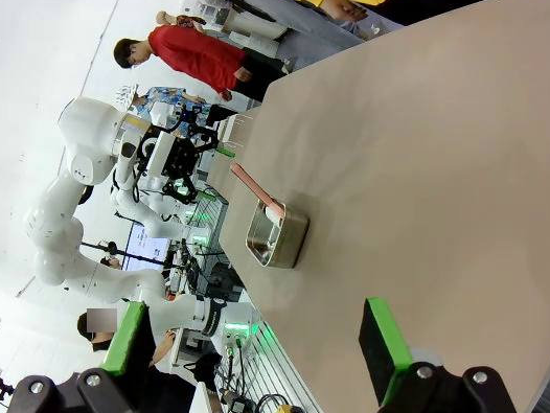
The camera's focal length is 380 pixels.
Prompt: distance camera the point at (188,255)
Response: 242.8 cm

Prompt: How far is the point at (188,255) located from the point at (165,76)?
Response: 285.0 cm

Prompt: From the camera's viewpoint, is the point at (315,295) closer in than the point at (476,159)?
Response: Nope

Prompt: Between the point at (516,311) and the point at (165,76), which is at greater depth?
Response: The point at (165,76)

Prompt: From the camera, how far is the point at (443,391)?
Response: 8.7 cm

